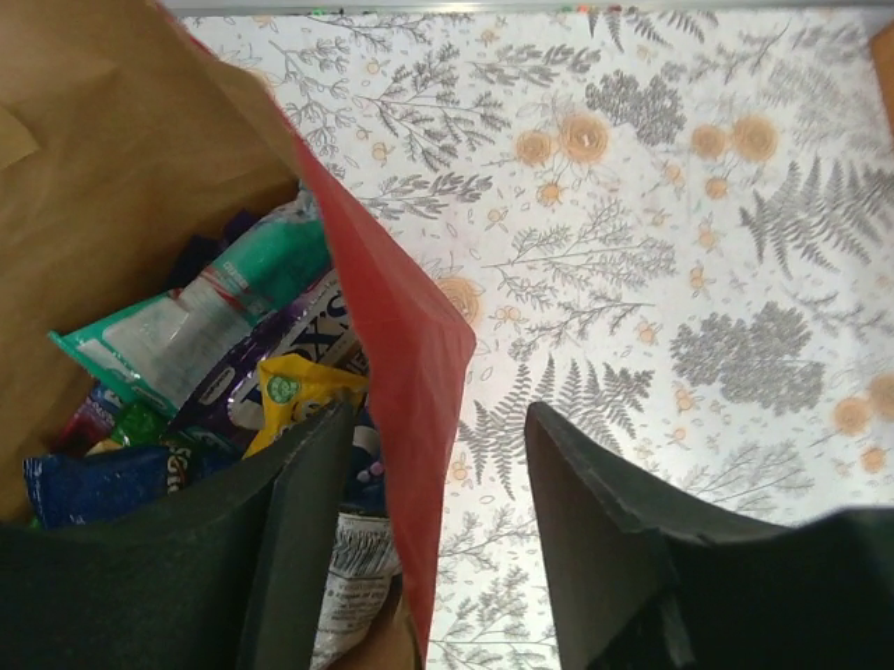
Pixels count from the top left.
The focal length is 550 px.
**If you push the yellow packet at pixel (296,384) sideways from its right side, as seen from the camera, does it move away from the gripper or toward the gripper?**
away from the gripper

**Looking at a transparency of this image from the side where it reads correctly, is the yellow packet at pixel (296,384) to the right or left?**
left

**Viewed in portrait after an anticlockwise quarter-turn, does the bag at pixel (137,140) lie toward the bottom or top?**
bottom

